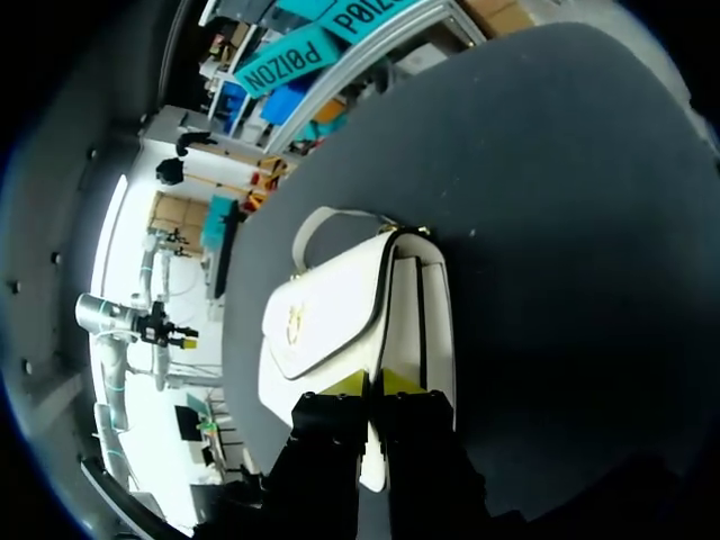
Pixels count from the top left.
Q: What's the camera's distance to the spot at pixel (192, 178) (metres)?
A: 2.327 m.
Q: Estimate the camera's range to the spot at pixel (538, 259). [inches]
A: 4.4 in.
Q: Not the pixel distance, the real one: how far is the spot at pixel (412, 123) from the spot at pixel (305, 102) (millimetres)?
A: 735 mm.
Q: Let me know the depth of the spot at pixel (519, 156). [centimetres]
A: 12.3 cm.
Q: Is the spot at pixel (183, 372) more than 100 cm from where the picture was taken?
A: Yes.
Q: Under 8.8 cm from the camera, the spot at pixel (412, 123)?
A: No.
